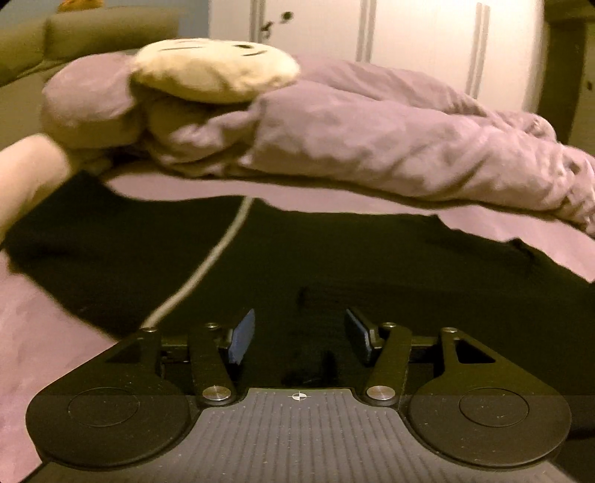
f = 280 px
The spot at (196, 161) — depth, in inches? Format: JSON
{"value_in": 16.7}

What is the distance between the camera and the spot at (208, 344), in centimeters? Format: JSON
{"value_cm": 8.5}

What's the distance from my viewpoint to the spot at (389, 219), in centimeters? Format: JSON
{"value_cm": 32.3}

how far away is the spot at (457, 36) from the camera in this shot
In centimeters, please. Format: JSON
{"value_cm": 122.7}

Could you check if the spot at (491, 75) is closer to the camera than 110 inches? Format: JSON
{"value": true}

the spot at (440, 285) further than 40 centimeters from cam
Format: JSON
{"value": false}

